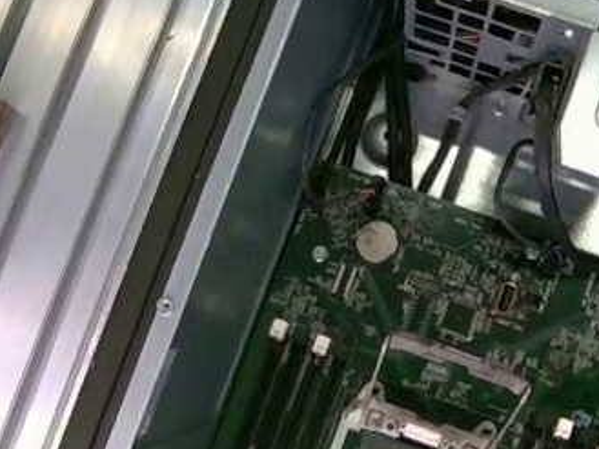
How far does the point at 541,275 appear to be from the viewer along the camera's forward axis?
0.331 m

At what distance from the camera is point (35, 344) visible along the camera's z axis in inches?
15.01

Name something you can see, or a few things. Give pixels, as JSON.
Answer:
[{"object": "cpu cover", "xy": [468, 362]}]

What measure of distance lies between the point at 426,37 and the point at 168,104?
0.465 ft

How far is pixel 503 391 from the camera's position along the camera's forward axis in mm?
322

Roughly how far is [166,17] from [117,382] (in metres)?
0.256

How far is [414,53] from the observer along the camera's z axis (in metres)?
0.355

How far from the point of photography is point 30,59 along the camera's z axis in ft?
1.335

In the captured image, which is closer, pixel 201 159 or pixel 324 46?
pixel 201 159

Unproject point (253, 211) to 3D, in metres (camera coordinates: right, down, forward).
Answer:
(-0.017, -0.004, 0.277)

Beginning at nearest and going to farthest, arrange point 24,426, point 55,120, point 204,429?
1. point 204,429
2. point 24,426
3. point 55,120

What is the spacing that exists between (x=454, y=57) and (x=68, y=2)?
0.688ft

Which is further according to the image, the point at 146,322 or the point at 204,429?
the point at 204,429

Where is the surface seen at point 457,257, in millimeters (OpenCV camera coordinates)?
(75, 16, 337)

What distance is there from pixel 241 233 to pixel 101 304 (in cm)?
14.0

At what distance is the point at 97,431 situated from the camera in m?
0.193

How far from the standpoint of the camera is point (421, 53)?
352 millimetres

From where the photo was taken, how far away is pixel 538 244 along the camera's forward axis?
33.0cm
